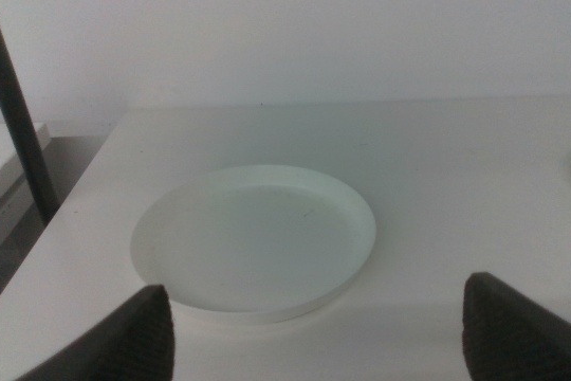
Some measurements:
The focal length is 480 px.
| the dark pole left/right of gripper | Left. |
| the dark pole depth along approach from the fingertips | 304 millimetres. |
